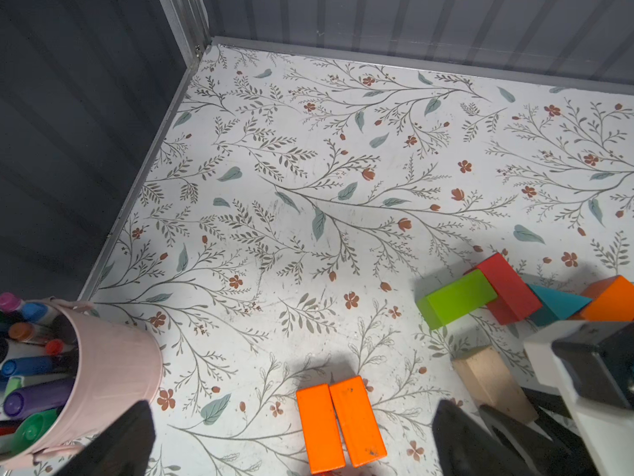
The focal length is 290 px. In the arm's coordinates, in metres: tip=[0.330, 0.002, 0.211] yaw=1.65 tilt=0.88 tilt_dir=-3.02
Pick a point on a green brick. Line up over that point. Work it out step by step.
Green brick: pixel (469, 291)
Where the gripper would land: (301, 396)
Offset right in the image ≈ 0.159 m
Offset up in the image ≈ 0.083 m
Image right, in the arm's axes = (cos(yaw), sin(yaw)) = (cos(1.65), sin(1.65)) = (-0.079, 0.997)
Image up, in the arm's axes = (-sin(yaw), cos(yaw)) = (-0.997, -0.079)
Move = offset right * image right + offset up * image up = 0.159 * (-0.079, 0.997) + 0.083 * (-0.997, -0.079) = (-0.095, 0.152) m
Target = tip + move = (0.330, 0.002) + (-0.095, 0.152) = (0.235, 0.154) m
Distance to move = sqrt((-0.095)^2 + 0.152^2) = 0.179 m
Lined up already (within 0.02 m)? 0.179 >= 0.02, so no
